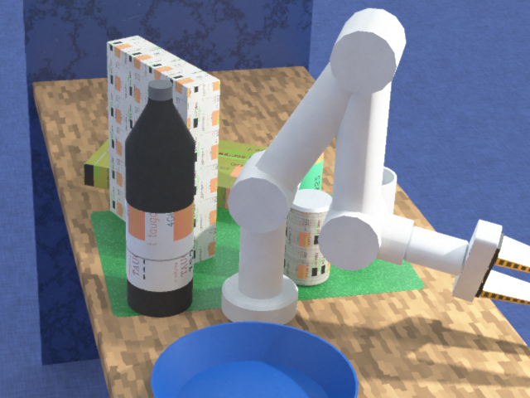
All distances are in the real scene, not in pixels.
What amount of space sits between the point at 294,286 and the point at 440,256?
214 millimetres

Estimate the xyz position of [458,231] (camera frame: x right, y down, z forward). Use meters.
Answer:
(0.515, 0.087, 3.157)

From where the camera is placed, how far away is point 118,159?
1747mm

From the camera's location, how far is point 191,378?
1435 millimetres

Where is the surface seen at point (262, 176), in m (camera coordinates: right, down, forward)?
(-0.003, -0.028, 1.452)

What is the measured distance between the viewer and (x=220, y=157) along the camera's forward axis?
1.905 meters

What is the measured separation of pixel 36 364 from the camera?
2.550 m

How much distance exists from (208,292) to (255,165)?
226mm

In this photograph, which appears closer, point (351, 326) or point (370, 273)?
point (351, 326)

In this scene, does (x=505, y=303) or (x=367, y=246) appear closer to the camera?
(x=367, y=246)

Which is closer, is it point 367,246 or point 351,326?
point 367,246

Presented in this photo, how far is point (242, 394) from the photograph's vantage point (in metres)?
1.412

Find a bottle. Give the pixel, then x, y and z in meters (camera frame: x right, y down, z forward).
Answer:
(160, 207), at (-0.131, 0.011, 1.481)

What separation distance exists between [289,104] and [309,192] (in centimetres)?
60.8

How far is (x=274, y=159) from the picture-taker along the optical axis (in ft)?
4.755

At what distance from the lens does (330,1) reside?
4.842 meters

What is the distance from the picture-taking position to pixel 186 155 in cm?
146.6

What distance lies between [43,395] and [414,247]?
1.229m
